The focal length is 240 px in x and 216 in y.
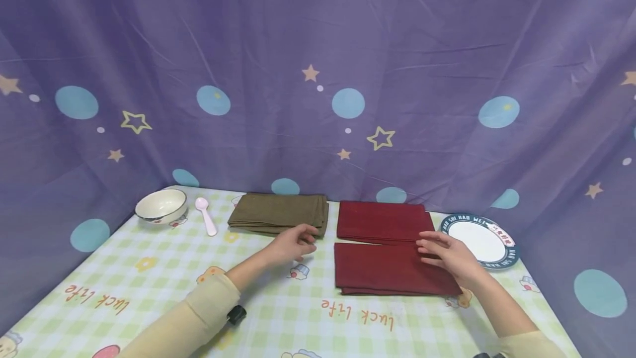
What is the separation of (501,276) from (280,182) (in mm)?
599

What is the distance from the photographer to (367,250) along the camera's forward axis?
565mm

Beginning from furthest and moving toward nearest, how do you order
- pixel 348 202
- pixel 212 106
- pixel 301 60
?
pixel 348 202 → pixel 212 106 → pixel 301 60

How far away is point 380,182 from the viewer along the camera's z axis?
25.76 inches

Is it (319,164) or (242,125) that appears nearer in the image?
(242,125)

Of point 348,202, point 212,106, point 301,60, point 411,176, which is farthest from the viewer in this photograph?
point 348,202

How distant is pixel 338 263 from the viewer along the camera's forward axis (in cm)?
53.7

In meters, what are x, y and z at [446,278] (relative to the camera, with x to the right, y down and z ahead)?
(0.265, 0.240, 0.516)

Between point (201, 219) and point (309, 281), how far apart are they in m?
0.342

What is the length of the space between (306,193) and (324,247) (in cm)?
19.2

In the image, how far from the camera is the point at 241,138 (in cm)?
59.9

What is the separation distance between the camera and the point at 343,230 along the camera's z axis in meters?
0.614

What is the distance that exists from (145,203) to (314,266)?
1.499 feet

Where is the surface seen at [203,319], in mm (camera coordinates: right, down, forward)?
(-178, 230, 349)

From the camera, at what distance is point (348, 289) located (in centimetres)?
49.2

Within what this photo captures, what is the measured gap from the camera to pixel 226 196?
0.706m

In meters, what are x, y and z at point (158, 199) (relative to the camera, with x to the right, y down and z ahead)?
(-0.433, 0.058, 0.619)

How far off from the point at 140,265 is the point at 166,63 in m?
0.479

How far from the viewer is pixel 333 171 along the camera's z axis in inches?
25.55

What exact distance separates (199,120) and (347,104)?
0.352 meters

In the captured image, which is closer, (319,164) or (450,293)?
(450,293)

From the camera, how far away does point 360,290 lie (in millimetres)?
490
